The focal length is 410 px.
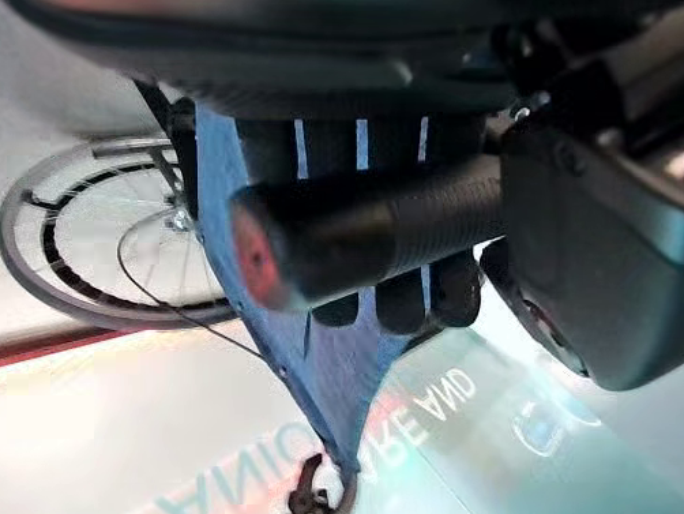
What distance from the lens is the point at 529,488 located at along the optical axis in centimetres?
128.6

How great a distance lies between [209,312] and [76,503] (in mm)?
561

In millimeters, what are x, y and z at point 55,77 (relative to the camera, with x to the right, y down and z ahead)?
(-444, -280, 678)

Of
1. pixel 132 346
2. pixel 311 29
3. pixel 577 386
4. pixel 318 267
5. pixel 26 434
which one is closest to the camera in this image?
pixel 311 29

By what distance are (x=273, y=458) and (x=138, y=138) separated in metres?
0.833

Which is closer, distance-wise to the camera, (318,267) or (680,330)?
(680,330)

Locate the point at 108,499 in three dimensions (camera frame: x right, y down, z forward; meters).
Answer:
(-0.484, 0.506, 0.897)

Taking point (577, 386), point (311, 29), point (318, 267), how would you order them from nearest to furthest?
point (311, 29) < point (318, 267) < point (577, 386)

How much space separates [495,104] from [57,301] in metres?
0.705

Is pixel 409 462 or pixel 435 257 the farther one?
pixel 409 462

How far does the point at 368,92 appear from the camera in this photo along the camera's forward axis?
0.070 meters

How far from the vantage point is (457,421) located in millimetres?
1444

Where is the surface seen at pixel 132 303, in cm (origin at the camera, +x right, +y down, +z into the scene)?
(-31.7, 7.0, 65.6)

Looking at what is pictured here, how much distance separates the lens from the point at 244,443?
3.609 feet

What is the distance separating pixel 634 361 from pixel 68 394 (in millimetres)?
1235

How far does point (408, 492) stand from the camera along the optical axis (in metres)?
1.158

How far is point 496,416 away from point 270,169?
1678 millimetres

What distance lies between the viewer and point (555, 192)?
64 millimetres

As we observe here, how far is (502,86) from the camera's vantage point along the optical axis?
7.0 cm

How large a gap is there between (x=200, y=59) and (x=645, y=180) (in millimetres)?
61

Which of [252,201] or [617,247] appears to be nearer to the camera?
[617,247]

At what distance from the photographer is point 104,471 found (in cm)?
93.7

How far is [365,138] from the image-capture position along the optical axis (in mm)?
117
